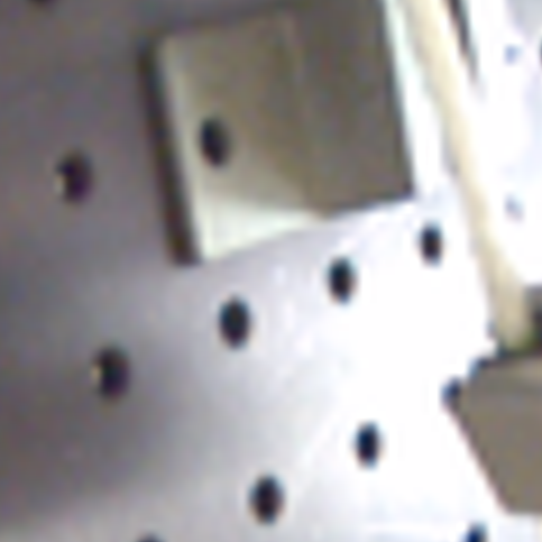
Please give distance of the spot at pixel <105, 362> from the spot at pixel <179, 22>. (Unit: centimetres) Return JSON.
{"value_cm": 4.5}

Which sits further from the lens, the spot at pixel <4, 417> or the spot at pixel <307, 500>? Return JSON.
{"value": "spot at pixel <307, 500>"}

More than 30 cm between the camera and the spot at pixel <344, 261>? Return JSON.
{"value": false}

